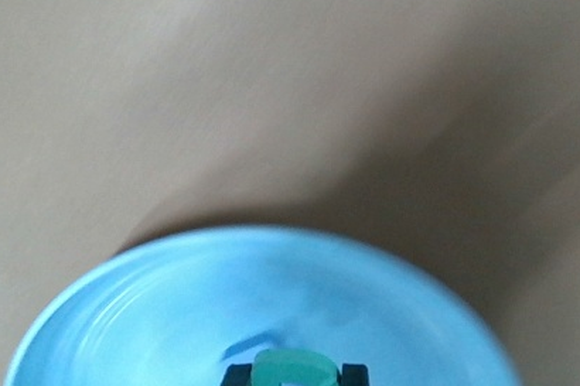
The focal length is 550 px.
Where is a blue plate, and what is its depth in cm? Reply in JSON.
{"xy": [129, 352], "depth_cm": 20.9}
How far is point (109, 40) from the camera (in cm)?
17.8
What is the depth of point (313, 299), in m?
0.199
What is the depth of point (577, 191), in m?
0.193
